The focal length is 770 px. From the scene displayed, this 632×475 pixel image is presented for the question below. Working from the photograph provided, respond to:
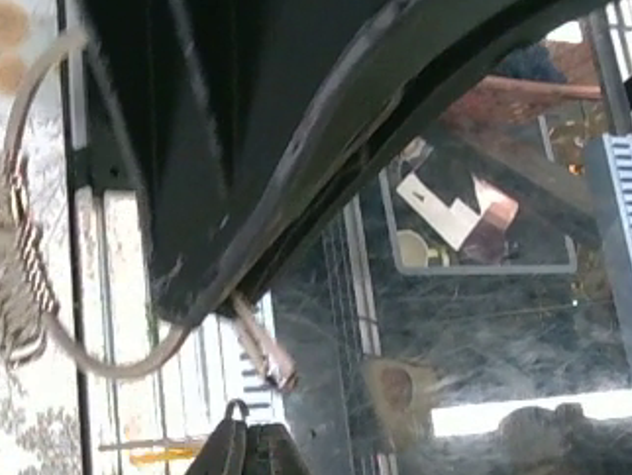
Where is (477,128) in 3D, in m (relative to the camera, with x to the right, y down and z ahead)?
(0.137, -0.091, 0.680)

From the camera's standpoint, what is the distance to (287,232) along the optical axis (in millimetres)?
146

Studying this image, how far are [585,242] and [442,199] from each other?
0.142 meters

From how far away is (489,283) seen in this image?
0.620m

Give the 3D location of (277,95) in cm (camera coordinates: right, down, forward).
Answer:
(-0.6, -2.3, 12.8)

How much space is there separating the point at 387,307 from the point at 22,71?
30.6cm

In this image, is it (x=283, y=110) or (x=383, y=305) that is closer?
(x=283, y=110)

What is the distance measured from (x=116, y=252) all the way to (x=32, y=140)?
0.309 feet

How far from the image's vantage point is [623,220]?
70.4 centimetres

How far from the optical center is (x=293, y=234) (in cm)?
14.9

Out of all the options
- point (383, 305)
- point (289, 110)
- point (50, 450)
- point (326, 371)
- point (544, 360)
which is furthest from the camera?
point (544, 360)

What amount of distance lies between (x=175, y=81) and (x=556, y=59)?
26.37 inches

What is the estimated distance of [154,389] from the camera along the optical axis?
0.477 m

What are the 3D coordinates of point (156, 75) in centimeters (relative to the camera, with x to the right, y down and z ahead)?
(-3.0, -3.0, 14.5)

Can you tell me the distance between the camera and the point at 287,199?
0.129 m

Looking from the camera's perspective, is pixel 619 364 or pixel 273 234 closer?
pixel 273 234

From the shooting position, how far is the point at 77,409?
45.4 centimetres

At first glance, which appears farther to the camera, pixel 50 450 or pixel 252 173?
pixel 50 450

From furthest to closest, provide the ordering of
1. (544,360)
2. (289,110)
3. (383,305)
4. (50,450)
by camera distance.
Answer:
(544,360)
(383,305)
(50,450)
(289,110)

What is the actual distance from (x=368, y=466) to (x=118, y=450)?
17.1cm

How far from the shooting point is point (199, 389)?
1.603ft

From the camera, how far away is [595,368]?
2.072 ft

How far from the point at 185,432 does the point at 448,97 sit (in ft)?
1.265
